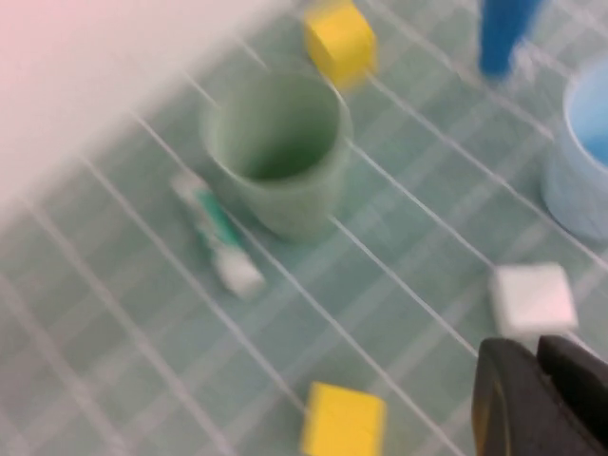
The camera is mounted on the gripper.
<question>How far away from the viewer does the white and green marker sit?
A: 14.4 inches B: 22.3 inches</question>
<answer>A</answer>
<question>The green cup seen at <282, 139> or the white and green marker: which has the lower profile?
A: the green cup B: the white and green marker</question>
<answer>B</answer>
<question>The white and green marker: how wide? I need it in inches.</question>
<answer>0.8 inches</answer>
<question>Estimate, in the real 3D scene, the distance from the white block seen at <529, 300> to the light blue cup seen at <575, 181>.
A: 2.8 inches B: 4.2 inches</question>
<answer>A</answer>
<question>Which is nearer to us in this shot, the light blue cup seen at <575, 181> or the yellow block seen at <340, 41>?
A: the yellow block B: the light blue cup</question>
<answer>B</answer>
